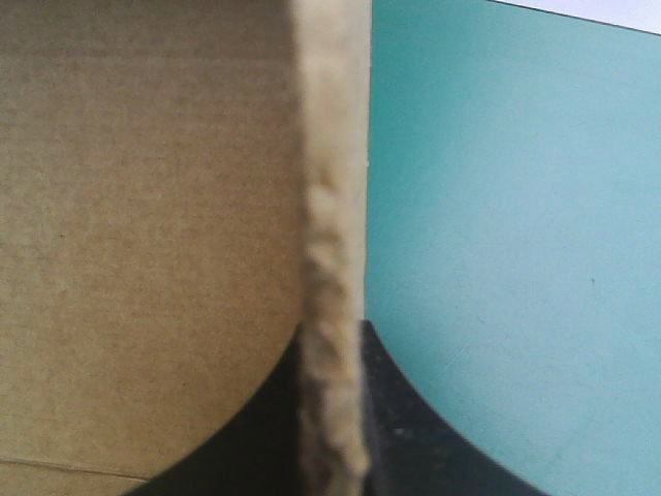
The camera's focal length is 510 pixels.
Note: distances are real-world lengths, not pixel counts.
Going straight from the spot at pixel (476, 272) to the spot at pixel (549, 281) covers 1.9 in.
Of the spot at pixel (416, 42) and the spot at pixel (549, 281), nearest the camera position is the spot at pixel (549, 281).
The camera's distance to the spot at pixel (603, 451) comes out to 12.4 in.
The camera sees the spot at pixel (503, 322) at a depth of 14.0 in.
The z-distance from the camera to the spot at pixel (476, 272) is 14.7 in.
Taking depth into account, the spot at pixel (416, 42) and the spot at pixel (567, 397) are 12.3 in apart.
